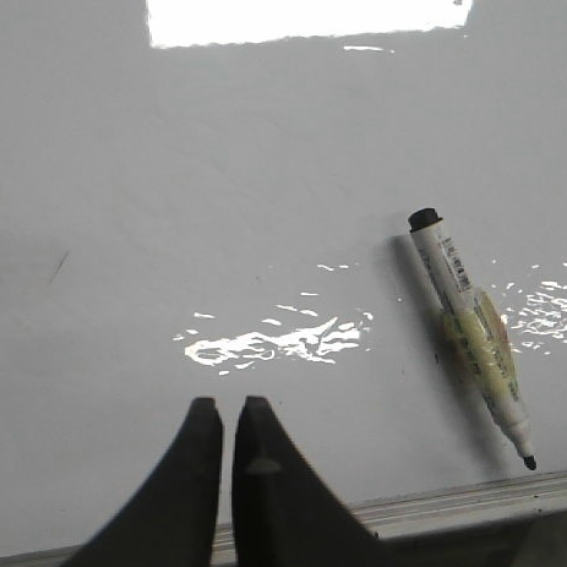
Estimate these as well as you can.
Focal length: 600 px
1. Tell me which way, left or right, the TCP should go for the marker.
Right
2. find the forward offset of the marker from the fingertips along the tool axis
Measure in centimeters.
Around 15.0 cm
